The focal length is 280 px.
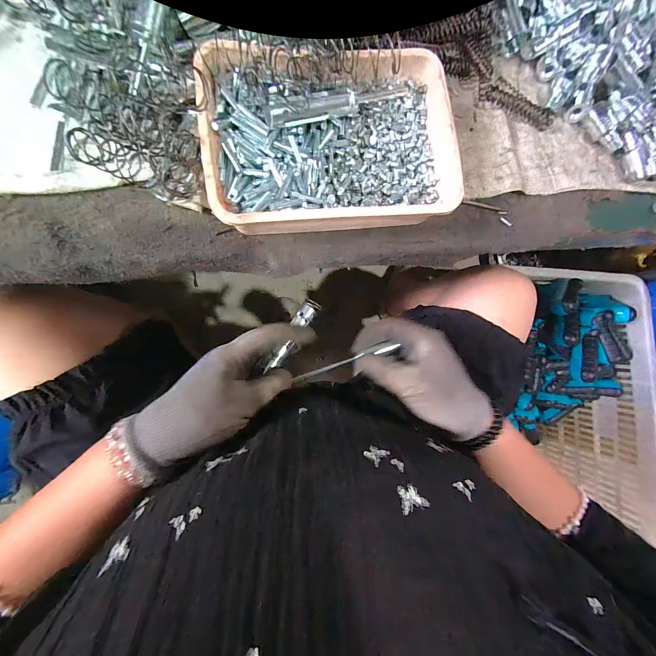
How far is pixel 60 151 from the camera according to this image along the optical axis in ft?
0.714

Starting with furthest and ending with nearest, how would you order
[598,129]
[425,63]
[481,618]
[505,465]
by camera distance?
1. [598,129]
2. [505,465]
3. [425,63]
4. [481,618]

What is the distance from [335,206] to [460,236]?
0.131 m

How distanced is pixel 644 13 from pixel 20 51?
1.925 ft

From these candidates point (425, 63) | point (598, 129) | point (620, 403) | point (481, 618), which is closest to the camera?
point (481, 618)

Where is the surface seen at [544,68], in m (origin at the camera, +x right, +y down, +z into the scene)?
(0.232, -0.278, 0.301)

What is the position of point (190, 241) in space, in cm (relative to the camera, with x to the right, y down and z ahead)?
(-11.5, -7.2, 23.4)

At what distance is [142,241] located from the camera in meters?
0.229

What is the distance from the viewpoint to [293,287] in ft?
2.754

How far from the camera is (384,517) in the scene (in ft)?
0.543

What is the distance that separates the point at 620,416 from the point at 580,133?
696mm

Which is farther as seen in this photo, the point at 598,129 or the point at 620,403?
the point at 620,403

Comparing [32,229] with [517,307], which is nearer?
[32,229]

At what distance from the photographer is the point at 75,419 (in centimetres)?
28.7

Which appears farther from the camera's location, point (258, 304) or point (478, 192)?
point (258, 304)

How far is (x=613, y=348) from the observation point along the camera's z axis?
568 mm

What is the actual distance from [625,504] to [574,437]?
17.1 cm

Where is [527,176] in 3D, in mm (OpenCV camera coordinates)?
(205, -155, 289)

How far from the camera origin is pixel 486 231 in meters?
0.282

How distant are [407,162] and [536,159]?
0.157m

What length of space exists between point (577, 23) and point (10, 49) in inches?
19.51

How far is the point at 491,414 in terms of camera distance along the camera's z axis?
26.0 centimetres

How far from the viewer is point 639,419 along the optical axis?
0.633 m
